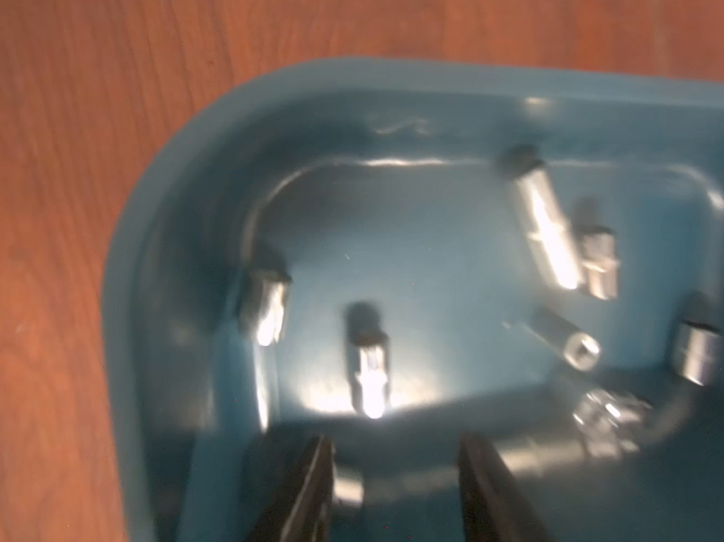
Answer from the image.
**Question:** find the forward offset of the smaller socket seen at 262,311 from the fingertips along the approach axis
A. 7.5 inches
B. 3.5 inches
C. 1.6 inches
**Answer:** C

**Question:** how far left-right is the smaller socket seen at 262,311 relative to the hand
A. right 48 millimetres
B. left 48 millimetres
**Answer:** B

